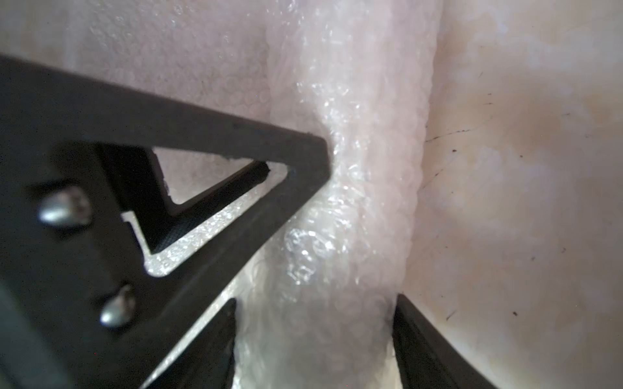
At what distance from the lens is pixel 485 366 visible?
0.391ft

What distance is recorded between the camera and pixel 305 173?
73 millimetres

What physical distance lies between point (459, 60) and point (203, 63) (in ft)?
0.56

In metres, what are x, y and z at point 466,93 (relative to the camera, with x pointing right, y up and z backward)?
(0.089, 0.053, -0.126)

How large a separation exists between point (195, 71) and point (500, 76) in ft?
0.66

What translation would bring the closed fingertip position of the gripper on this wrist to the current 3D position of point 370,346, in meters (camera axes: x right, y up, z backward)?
(0.022, -0.007, 0.009)

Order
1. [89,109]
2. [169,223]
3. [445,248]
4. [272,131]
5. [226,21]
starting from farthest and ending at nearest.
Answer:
[226,21], [445,248], [169,223], [272,131], [89,109]

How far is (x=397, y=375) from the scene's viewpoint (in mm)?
95

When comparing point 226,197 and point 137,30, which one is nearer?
point 226,197

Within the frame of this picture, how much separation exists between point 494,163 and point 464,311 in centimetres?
7.9

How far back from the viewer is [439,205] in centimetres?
12.6

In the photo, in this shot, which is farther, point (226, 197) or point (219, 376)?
point (226, 197)

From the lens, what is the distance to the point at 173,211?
106mm

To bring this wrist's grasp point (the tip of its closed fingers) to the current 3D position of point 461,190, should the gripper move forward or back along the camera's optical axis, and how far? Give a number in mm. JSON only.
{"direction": "forward", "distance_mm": 29}

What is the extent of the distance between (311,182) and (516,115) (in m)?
0.13

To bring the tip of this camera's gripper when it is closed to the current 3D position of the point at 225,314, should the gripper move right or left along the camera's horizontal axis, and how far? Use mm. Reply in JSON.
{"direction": "left", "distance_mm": 33}

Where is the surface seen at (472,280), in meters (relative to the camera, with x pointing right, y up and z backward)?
(0.090, -0.046, -0.122)

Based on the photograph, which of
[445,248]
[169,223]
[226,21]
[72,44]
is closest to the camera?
[169,223]

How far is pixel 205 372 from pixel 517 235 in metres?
0.16

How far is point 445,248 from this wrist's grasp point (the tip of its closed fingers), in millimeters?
84

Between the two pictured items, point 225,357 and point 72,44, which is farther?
point 72,44

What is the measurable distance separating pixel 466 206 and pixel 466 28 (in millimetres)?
98

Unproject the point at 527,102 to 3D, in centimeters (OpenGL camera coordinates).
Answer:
(11.9, 4.6, -12.0)

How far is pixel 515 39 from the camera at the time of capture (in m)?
0.12

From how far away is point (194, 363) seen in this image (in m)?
0.06

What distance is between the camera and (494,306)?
12.0 centimetres

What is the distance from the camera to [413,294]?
128 mm
